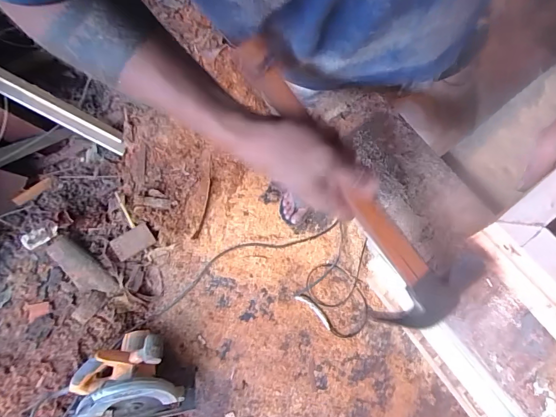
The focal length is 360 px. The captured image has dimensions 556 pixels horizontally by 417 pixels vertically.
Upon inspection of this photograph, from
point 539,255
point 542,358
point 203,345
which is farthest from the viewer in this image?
point 203,345

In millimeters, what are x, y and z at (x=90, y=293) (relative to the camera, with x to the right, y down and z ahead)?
(-581, 267, 1245)

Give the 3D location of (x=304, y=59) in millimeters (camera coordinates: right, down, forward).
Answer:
(27, -144, 348)

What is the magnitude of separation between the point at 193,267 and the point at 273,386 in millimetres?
469

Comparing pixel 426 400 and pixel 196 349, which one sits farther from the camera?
pixel 196 349

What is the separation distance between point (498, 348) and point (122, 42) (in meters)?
0.44

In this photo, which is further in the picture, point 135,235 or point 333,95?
point 135,235

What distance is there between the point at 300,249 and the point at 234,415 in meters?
0.55

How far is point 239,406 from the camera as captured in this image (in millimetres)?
1169

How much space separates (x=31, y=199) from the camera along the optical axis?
52.10 inches

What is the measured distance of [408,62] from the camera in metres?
0.37

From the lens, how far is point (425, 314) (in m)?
0.33

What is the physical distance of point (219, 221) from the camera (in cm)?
132.4

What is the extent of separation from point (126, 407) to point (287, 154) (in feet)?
3.44

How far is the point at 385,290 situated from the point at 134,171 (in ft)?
3.24

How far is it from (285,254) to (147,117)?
0.69m

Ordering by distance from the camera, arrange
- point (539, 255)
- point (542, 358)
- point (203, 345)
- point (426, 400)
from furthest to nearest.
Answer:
point (203, 345), point (426, 400), point (542, 358), point (539, 255)

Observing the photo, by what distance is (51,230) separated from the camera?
127.6cm

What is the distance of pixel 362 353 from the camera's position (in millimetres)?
1127

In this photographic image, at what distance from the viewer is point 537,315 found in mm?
336

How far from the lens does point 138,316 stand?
4.121ft

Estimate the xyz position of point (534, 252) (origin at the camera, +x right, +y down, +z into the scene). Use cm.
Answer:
(22.0, 3.8, 28.4)

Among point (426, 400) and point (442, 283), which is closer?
point (442, 283)
